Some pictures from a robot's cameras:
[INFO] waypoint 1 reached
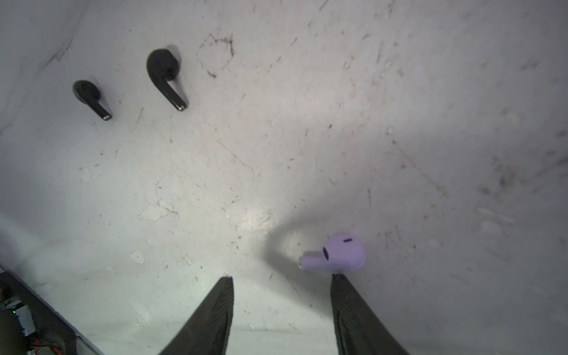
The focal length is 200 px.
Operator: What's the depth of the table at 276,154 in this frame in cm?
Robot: 10.1
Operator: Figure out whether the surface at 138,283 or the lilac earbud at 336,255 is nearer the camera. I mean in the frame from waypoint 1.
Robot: lilac earbud at 336,255
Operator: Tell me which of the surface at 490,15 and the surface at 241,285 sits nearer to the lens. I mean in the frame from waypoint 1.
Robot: surface at 490,15
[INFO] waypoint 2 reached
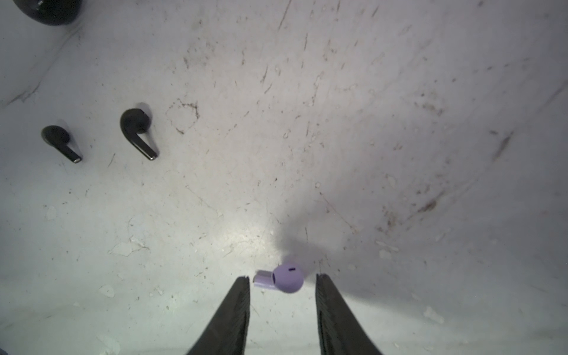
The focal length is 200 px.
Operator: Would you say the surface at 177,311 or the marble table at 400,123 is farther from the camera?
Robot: surface at 177,311
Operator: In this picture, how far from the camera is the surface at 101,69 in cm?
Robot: 14.3
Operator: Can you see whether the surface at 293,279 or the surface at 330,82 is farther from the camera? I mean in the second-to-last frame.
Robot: surface at 293,279
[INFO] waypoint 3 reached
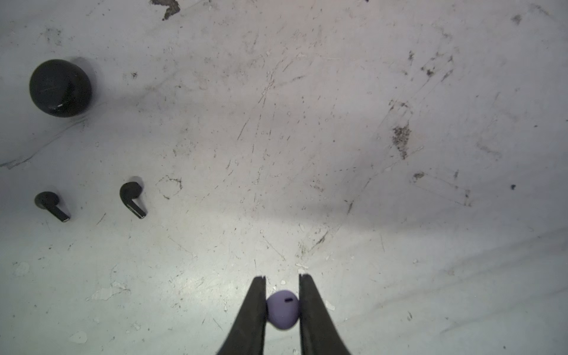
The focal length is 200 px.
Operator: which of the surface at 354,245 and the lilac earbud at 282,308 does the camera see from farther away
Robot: surface at 354,245
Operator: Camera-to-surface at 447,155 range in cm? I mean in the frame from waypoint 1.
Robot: 7.4
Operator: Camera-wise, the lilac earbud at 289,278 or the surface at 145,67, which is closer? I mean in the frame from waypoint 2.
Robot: lilac earbud at 289,278
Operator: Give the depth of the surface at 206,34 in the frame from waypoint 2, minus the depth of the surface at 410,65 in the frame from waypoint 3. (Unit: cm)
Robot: -6.1
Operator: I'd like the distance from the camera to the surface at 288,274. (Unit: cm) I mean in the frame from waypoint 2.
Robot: 11.0
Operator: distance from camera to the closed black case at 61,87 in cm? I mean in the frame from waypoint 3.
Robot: 17.8
